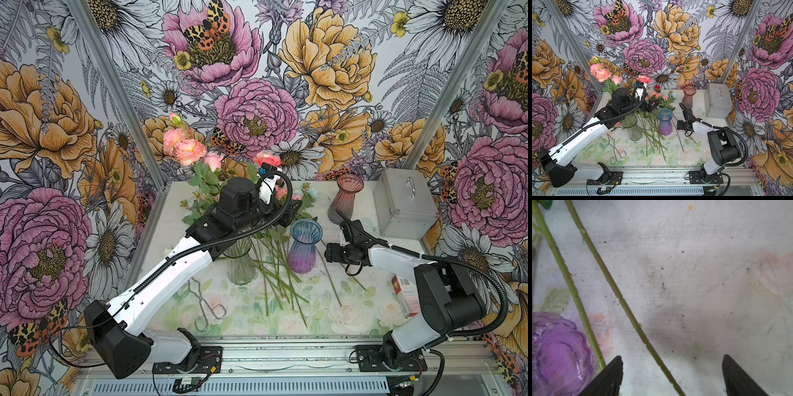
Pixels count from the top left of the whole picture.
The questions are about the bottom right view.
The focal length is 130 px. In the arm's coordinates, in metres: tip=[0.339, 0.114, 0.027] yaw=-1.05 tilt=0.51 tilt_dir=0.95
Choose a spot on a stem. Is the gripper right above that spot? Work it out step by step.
Stem: at (612, 286)
Going straight down, the gripper lands at: (678, 346)
Gap right in the picture ≈ -0.070 m
Gap up in the picture ≈ 0.052 m
Picture right, in the arm's axes = (cos(yaw), sin(yaw)) = (cos(-1.05), sin(-1.05)) = (0.498, -0.867)
Picture up, in the arm's axes = (-sin(yaw), cos(yaw)) = (0.867, 0.498)
Move = gap right · picture right + gap up · picture up = -0.070 · (0.498, -0.867) + 0.052 · (0.867, 0.498) = (0.010, 0.087) m
New position = tip + move = (0.339, 0.114) + (0.010, 0.087) = (0.349, 0.201) m
Length of the move = √(0.010² + 0.087²) = 0.088 m
Lined up (within 0.02 m)? 0.088 ≥ 0.02, so no
